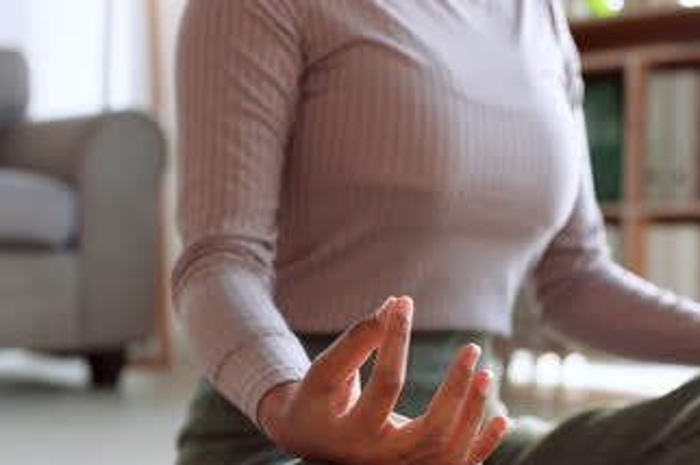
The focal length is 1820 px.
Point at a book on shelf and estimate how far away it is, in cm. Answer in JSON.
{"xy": [692, 135], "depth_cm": 428.1}
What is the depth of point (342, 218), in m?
2.186
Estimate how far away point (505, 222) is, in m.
2.253
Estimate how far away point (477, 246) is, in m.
2.249
